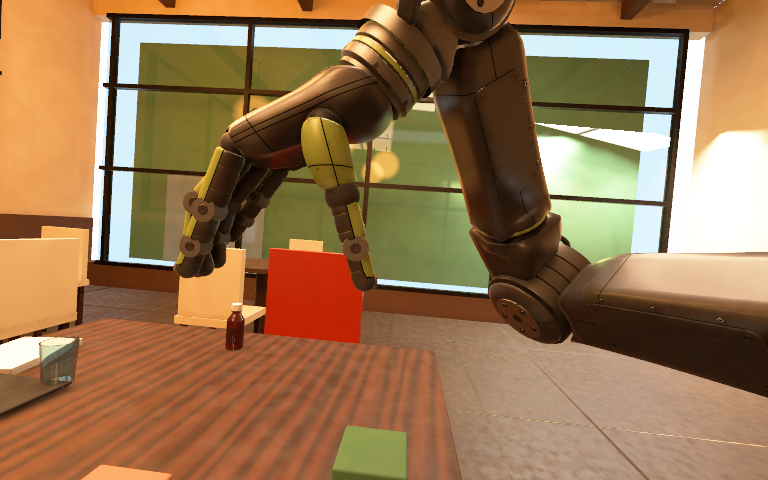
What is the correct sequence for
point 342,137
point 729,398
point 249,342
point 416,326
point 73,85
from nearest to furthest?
point 342,137 < point 249,342 < point 729,398 < point 416,326 < point 73,85

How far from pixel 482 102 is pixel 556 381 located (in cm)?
306.5

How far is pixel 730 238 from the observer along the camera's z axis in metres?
3.71

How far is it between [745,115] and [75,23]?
28.074ft

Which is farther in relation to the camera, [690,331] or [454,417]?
[454,417]

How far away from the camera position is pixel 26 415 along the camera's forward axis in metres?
0.53

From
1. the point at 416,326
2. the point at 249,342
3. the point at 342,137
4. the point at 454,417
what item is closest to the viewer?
the point at 342,137

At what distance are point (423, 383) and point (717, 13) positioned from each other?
20.356 ft

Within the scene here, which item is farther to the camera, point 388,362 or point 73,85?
point 73,85

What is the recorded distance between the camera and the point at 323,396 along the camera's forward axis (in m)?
0.66

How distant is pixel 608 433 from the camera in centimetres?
198.2

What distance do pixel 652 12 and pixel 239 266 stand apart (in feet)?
18.81

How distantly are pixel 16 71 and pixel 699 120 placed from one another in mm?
8558

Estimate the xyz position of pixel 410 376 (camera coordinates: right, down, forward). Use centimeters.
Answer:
(6.4, 32.8, 77.9)

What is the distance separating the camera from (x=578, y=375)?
9.288 feet

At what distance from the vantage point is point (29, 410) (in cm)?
54.3

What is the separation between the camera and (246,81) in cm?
455.8

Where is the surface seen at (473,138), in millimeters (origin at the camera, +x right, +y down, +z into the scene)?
(68, -78, 247)

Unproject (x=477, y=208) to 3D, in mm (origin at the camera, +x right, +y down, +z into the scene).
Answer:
(88, -30, 304)

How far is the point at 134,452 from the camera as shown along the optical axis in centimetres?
46.6

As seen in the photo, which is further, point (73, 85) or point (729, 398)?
point (73, 85)

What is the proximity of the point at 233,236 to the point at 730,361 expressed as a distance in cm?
34.9

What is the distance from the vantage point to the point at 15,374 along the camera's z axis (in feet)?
2.13
